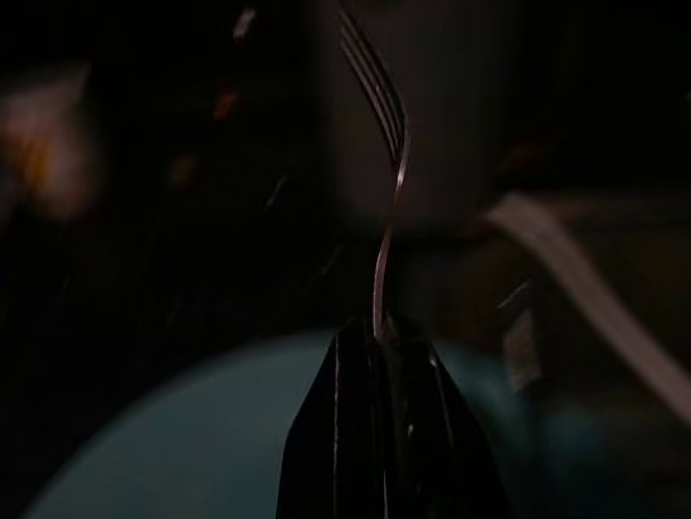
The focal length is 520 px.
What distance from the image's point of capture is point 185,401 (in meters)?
0.203

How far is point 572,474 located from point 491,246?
0.555 ft

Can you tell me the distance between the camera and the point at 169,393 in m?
0.205

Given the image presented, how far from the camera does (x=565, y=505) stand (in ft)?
0.506

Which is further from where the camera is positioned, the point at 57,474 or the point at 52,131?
the point at 52,131

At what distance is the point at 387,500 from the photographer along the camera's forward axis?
68mm

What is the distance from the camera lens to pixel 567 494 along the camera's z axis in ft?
0.516

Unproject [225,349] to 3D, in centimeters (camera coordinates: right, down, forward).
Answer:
(-5.8, 4.4, 24.7)

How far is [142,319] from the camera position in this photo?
274 millimetres

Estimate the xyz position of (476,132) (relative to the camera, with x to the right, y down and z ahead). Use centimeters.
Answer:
(6.7, -6.4, 26.3)

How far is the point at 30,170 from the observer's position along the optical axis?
337 millimetres

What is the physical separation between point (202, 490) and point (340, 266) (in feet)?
0.469

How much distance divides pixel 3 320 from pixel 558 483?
291 millimetres

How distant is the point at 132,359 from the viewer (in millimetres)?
250

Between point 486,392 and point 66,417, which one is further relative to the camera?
point 66,417

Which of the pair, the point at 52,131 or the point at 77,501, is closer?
the point at 77,501

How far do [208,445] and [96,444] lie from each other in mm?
43

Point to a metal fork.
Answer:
(402,170)
